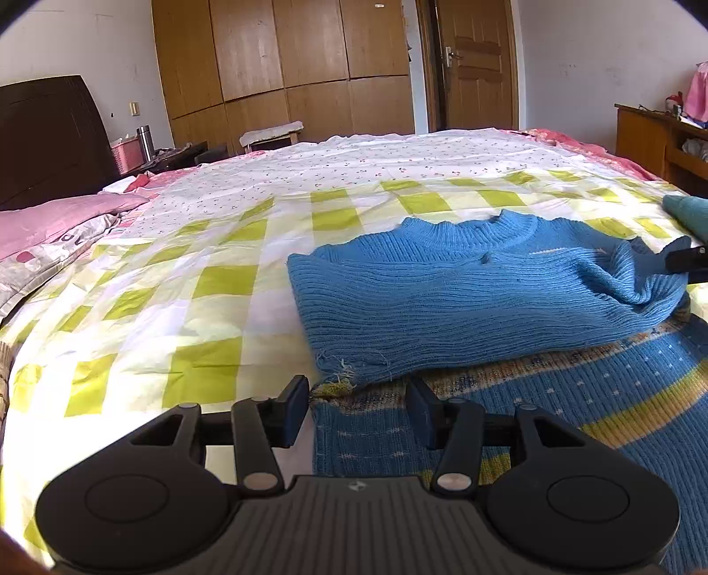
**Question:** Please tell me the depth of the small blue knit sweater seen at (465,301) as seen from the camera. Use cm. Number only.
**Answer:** 20.1

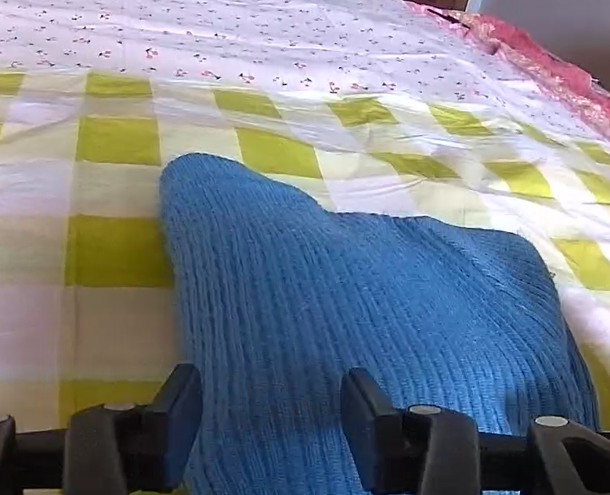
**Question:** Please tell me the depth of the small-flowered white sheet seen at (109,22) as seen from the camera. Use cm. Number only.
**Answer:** 61.5

